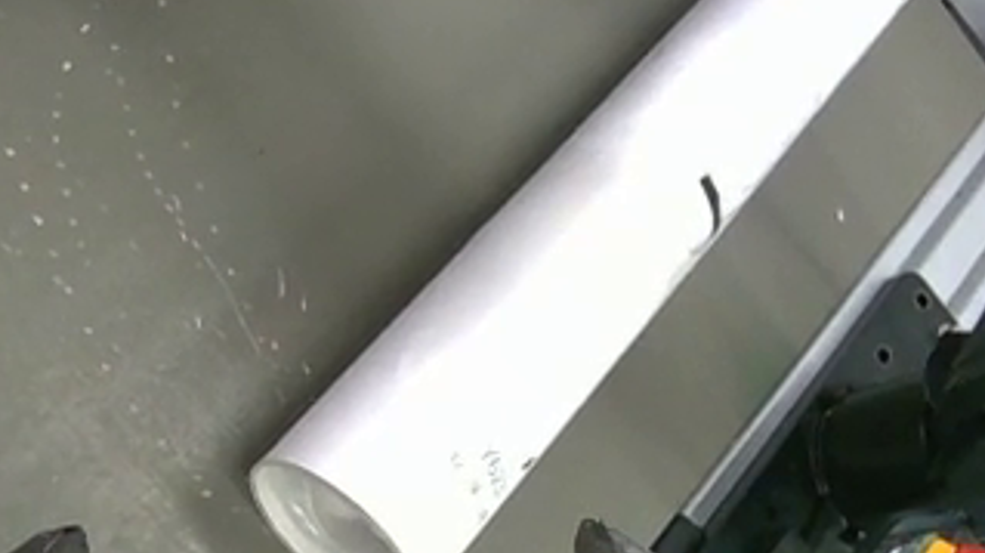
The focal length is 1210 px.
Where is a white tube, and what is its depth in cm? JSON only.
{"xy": [381, 486], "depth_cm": 34.9}
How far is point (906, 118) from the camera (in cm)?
57.4
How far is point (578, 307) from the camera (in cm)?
39.2
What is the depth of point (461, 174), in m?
0.458
